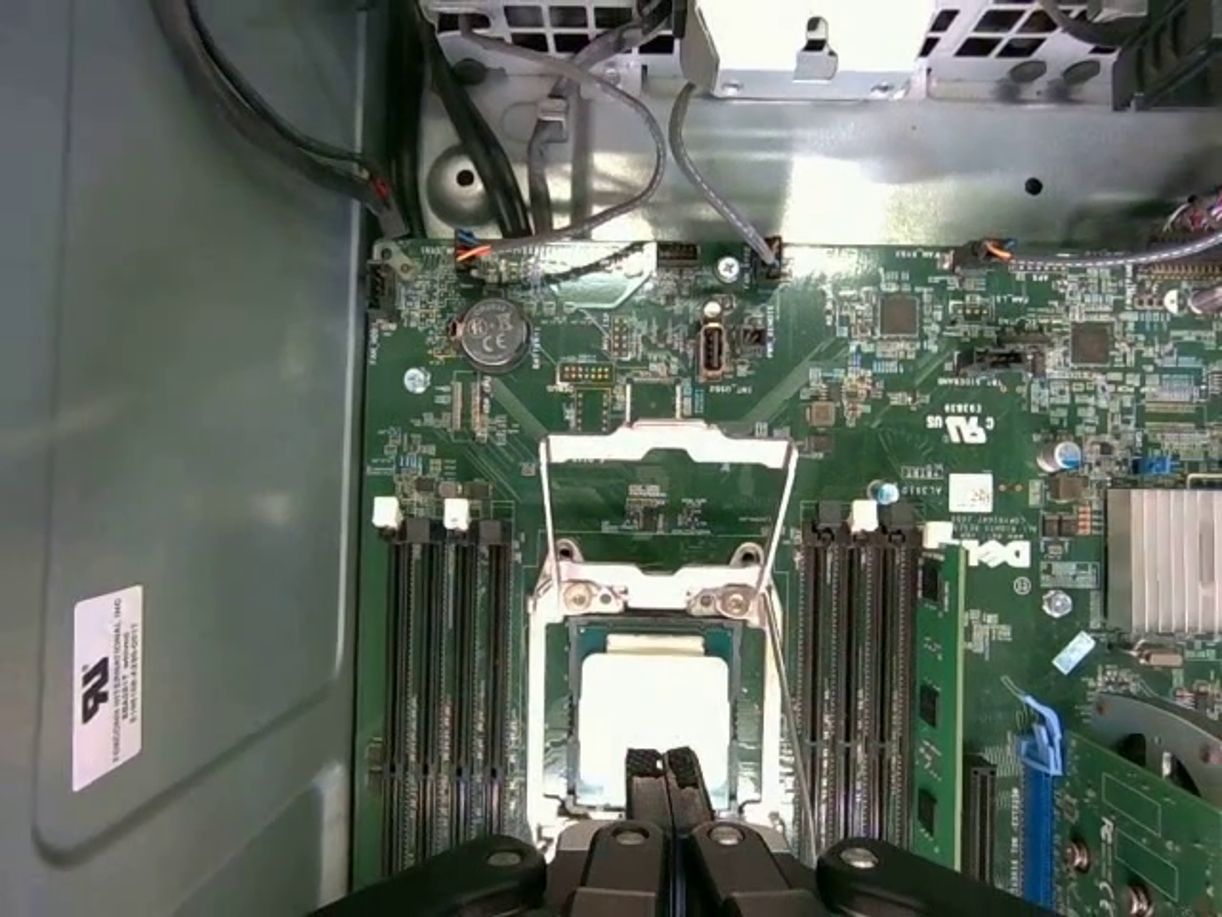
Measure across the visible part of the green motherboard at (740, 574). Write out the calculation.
True size: about 22.7 cm
Edges: (359, 567), (1124, 583)
Size in pixels = sqrt((1124 - 359)^2 + (583 - 567)^2) = 765 px
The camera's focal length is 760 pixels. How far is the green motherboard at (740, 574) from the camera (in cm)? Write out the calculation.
Depth = focal length * true size / size in pixels = 760 * 22.7 / 765 = 22.6 cm
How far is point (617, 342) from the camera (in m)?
0.231
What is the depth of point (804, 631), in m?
0.225
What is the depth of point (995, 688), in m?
0.225
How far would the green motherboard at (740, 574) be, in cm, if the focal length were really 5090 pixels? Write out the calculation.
Depth = focal length * true size / size in pixels = 5090 * 22.7 / 765 = 151.0 cm
